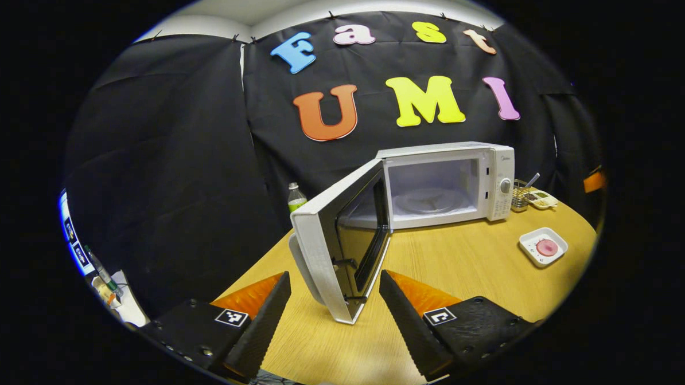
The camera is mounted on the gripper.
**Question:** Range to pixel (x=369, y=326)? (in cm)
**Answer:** 21 cm

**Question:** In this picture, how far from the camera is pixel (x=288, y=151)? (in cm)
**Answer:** 79 cm

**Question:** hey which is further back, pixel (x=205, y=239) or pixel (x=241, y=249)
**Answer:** Pixel (x=241, y=249)

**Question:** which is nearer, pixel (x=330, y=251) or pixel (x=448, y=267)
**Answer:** Pixel (x=330, y=251)

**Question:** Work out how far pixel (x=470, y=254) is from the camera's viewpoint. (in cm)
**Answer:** 31 cm

